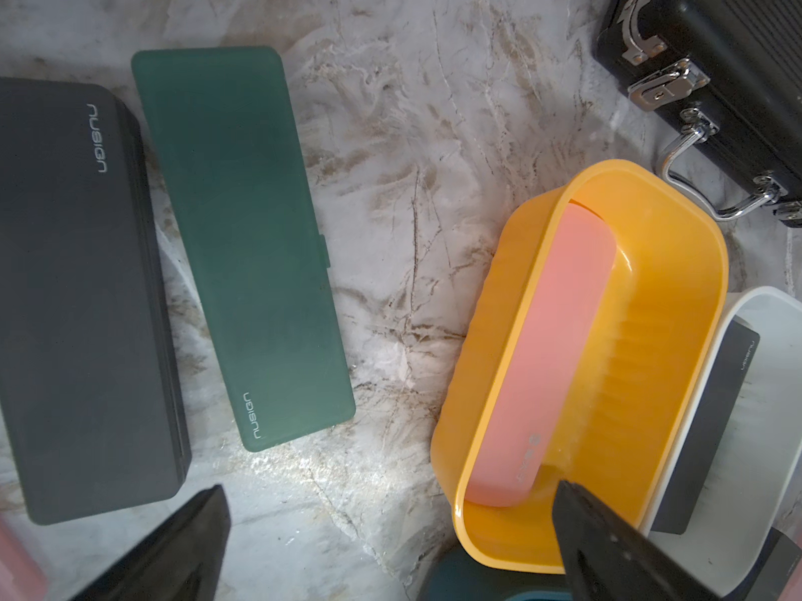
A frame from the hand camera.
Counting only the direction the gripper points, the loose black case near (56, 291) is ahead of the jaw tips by 81 mm.
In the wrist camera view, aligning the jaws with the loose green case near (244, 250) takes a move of 78 mm to the left and 35 mm up.
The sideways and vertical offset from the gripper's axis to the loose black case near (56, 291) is 155 mm to the left and 26 mm up.
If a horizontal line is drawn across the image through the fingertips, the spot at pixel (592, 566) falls below it.
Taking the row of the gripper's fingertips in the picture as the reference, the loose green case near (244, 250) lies above it.
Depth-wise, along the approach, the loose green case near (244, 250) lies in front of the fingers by 111 mm.
